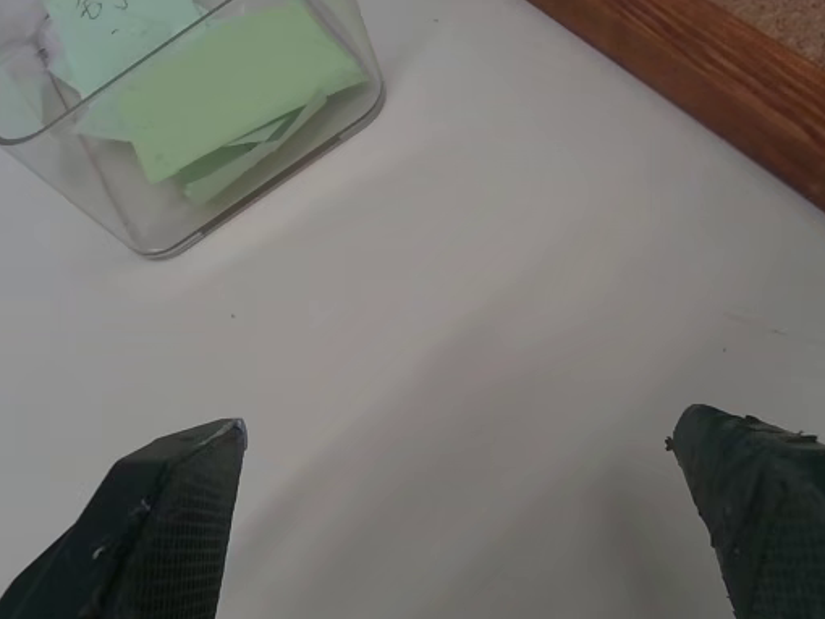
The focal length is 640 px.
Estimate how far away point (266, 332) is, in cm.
18.4
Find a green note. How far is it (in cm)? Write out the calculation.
Location: (203, 107)
Opposite edges: (128, 131), (327, 34)
Apparent size = √((327 − 128)² + (131 − 34)²) = 221 px
Actual size ≈ 7.0 cm
Depth = focal length × actual size / apparent size = 640 × 7.0 / 221 = 20.3 cm
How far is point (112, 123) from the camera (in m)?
0.202
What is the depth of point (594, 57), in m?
0.186
